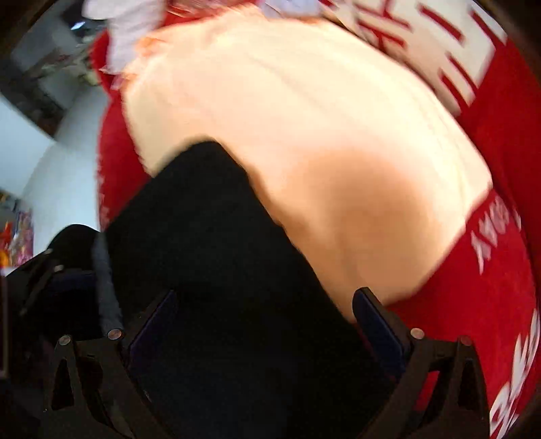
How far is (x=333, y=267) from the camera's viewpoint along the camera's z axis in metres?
0.14

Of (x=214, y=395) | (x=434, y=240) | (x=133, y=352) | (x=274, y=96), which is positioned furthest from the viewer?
(x=274, y=96)

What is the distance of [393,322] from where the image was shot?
0.08 metres

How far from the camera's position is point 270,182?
0.16m

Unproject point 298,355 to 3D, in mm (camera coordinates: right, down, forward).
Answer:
(20, 77, 113)

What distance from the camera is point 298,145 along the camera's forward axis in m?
0.16

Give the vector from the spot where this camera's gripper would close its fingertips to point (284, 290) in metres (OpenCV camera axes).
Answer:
(0.010, 0.002, 0.001)

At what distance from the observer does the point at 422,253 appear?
133 mm

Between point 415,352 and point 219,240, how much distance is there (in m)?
0.13

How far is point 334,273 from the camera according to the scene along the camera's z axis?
138 mm

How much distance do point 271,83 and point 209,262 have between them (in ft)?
0.60

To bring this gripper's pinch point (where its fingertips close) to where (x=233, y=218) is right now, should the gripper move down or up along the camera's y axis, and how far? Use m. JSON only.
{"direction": "up", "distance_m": 0.045}

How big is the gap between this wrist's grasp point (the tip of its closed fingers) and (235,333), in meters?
0.04

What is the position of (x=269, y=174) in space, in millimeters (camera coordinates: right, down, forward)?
(2, -45, 163)

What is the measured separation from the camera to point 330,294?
134 millimetres

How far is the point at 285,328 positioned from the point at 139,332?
86 mm

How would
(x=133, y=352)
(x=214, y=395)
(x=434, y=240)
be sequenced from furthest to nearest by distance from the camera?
(x=434, y=240), (x=214, y=395), (x=133, y=352)

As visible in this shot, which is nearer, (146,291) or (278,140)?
(146,291)

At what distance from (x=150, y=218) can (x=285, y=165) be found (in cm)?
11.8

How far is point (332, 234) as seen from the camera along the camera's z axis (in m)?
0.15

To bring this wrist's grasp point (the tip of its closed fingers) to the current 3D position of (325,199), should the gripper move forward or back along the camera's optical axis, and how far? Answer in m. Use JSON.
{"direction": "forward", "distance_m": 0.024}

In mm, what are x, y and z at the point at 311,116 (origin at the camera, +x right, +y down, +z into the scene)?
(41, -103, 165)

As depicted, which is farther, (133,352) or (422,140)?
(422,140)

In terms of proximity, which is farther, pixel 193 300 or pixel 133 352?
pixel 193 300

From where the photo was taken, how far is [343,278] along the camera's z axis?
0.446ft

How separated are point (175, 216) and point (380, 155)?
0.17m

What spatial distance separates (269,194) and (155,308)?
0.11m
